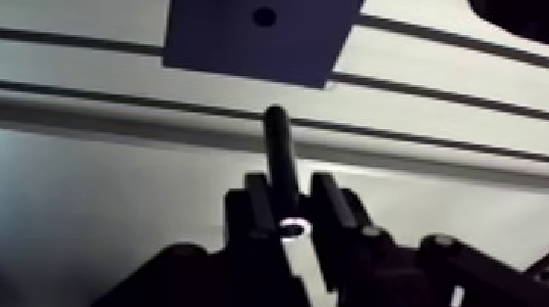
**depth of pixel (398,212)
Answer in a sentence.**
Its depth is about 18.8 inches.

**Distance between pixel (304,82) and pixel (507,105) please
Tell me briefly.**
About 8.2 inches.

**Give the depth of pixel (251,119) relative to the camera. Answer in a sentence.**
Its depth is about 15.4 inches.

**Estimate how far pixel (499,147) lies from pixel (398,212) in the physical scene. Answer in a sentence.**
My estimate is 4.2 inches.

